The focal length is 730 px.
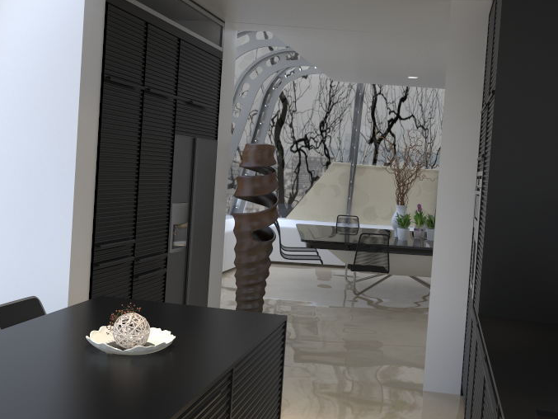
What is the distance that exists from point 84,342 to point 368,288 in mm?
7006

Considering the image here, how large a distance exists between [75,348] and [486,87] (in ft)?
11.1

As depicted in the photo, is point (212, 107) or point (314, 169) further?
point (314, 169)

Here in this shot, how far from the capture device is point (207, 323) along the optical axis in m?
3.37

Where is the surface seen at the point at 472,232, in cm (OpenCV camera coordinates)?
(142, 17, 533)

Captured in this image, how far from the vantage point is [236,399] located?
9.34 ft

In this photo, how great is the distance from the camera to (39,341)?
2.86m

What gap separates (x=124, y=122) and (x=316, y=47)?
338cm

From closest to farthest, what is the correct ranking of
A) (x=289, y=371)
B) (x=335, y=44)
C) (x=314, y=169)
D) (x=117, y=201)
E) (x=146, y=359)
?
(x=146, y=359), (x=117, y=201), (x=289, y=371), (x=335, y=44), (x=314, y=169)

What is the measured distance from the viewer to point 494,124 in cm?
392

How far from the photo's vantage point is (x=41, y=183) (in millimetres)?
4445

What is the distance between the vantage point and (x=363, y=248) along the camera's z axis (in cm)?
844

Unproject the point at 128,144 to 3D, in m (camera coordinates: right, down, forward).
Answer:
(-1.03, -0.44, 5.02)

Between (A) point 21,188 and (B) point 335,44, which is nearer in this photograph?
(A) point 21,188

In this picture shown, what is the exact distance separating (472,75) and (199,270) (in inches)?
115

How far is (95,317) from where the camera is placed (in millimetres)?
3361

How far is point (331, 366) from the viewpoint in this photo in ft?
19.6

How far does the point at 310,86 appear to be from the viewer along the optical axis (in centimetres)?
1174

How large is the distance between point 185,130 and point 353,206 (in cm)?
677

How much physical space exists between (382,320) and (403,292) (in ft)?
6.86

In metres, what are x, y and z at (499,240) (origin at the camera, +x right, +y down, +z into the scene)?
(1.19, 0.17, 3.94)

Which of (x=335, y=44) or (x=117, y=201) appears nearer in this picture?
(x=117, y=201)

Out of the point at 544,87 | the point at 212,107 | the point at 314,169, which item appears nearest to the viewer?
the point at 544,87
